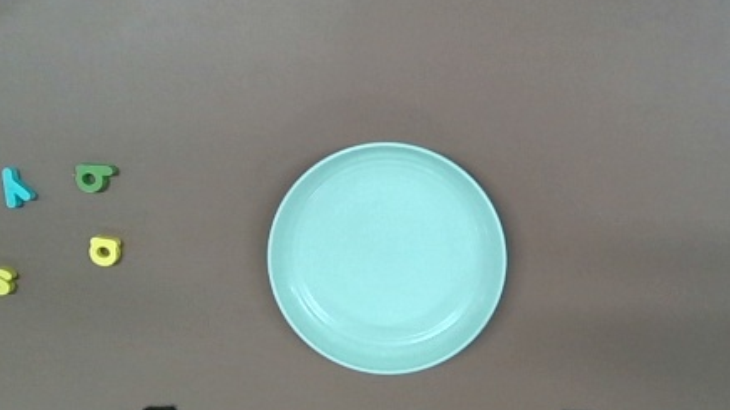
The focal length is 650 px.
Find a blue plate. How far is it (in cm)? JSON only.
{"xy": [385, 241], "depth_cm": 55.5}
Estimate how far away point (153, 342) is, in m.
0.585
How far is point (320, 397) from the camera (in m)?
0.586
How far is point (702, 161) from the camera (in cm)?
53.9
